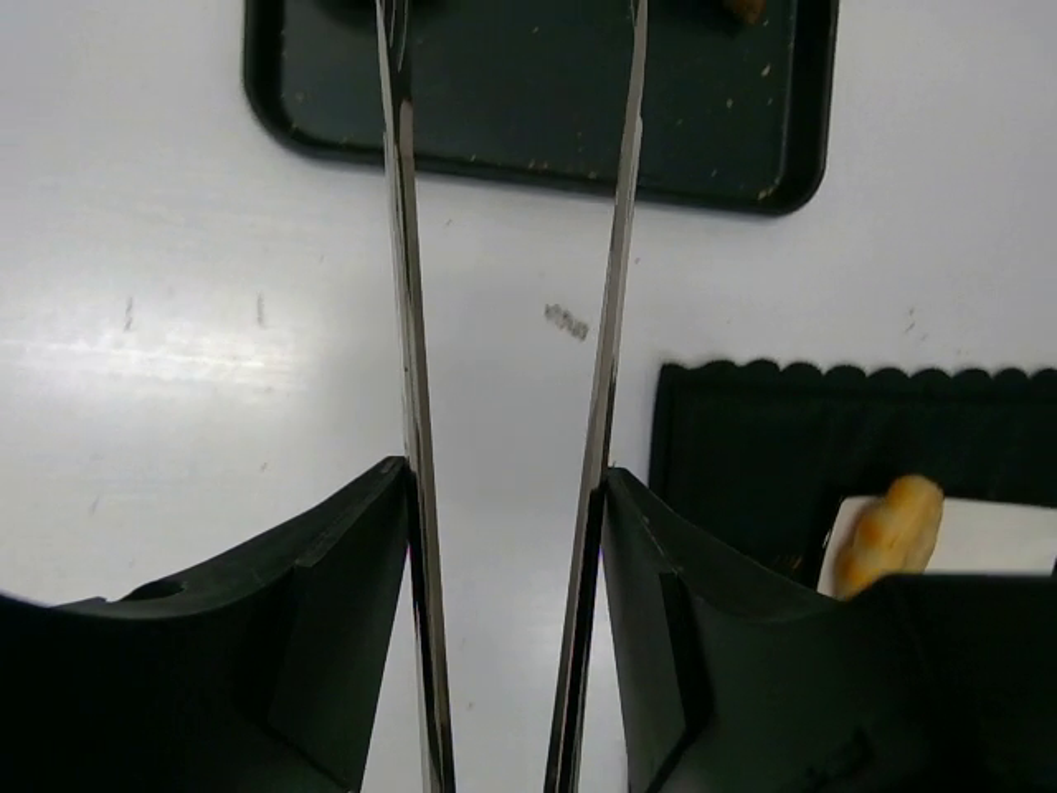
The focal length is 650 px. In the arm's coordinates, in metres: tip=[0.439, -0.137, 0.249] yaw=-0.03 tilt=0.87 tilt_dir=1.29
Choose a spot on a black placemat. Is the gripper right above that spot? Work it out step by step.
Black placemat: pixel (762, 450)
Going straight down, the gripper lands at: (405, 413)
Gap right in the image ≈ 0.232 m
Gap up in the image ≈ -0.027 m
Image right, in the arm's axes = (cos(yaw), sin(yaw)) = (cos(-0.03), sin(-0.03)) = (1.000, -0.030)
Image up, in the arm's axes = (-sin(yaw), cos(yaw)) = (0.030, 1.000)
Move = gap right × image right + gap up × image up = 0.232 × (1.000, -0.030) + (-0.027) × (0.030, 1.000) = (0.231, -0.034) m
New position = tip + move = (0.439, -0.137) + (0.231, -0.034) = (0.670, -0.171) m
Length of the move = √(0.231² + (-0.034)²) = 0.233 m
Lined up (within 0.02 m)? 0.233 ≥ 0.02, so no
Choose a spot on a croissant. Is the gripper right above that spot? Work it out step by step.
Croissant: pixel (897, 529)
Going straight down, the gripper lands at: (405, 413)
Gap right in the image ≈ 0.295 m
Gap up in the image ≈ -0.072 m
Image right, in the arm's axes = (cos(yaw), sin(yaw)) = (cos(-0.03), sin(-0.03)) = (1.000, -0.030)
Image up, in the arm's axes = (-sin(yaw), cos(yaw)) = (0.030, 1.000)
Move = gap right × image right + gap up × image up = 0.295 × (1.000, -0.030) + (-0.072) × (0.030, 1.000) = (0.293, -0.081) m
New position = tip + move = (0.439, -0.137) + (0.293, -0.081) = (0.732, -0.218) m
Length of the move = √(0.293² + (-0.081)²) = 0.304 m
Lined up (within 0.02 m)? 0.304 ≥ 0.02, so no
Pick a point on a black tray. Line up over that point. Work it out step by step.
Black tray: pixel (519, 81)
Going straight down, the gripper lands at: (405, 413)
Gap right in the image ≈ 0.064 m
Gap up in the image ≈ 0.192 m
Image right, in the arm's axes = (cos(yaw), sin(yaw)) = (cos(-0.03), sin(-0.03)) = (1.000, -0.030)
Image up, in the arm's axes = (-sin(yaw), cos(yaw)) = (0.030, 1.000)
Move = gap right × image right + gap up × image up = 0.064 × (1.000, -0.030) + 0.192 × (0.030, 1.000) = (0.070, 0.190) m
New position = tip + move = (0.439, -0.137) + (0.070, 0.190) = (0.509, 0.053) m
Length of the move = √(0.070² + 0.190²) = 0.202 m
Already lined up (within 0.02 m)? 0.202 ≥ 0.02, so no
